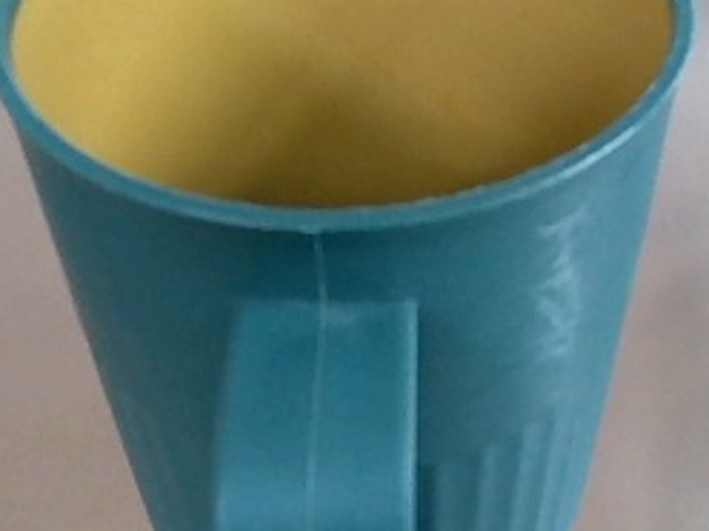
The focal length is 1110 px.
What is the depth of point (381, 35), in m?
0.167
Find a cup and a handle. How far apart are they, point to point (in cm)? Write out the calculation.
Cup: pixel (335, 89), depth: about 17.1 cm
Handle: pixel (315, 406), depth: about 10.1 cm
Difference across the image: about 3.9 cm
Depth difference = 17.1 - 10.1 = 7.0 cm
Straight-line distance = sqrt(difference across the image^2 + depth difference^2) = sqrt(3.9^2 + 7.0^2) = 8.0 cm
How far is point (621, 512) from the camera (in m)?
1.146
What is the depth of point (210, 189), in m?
0.171
